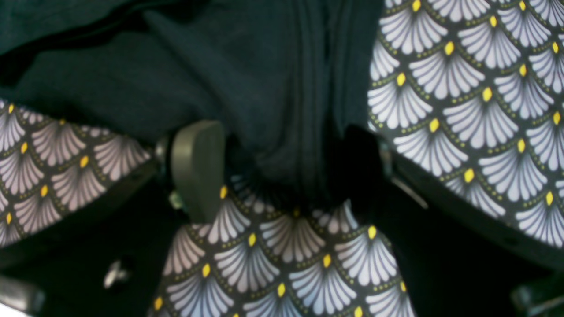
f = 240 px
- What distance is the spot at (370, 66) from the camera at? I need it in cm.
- ~12 centimeters
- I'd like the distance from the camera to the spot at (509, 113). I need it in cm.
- ~12 centimeters
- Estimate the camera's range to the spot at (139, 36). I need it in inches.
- ~5 inches
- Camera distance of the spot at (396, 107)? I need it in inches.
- ~5 inches
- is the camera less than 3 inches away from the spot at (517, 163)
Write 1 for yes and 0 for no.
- 0
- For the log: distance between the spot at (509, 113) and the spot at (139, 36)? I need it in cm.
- ~18 centimeters
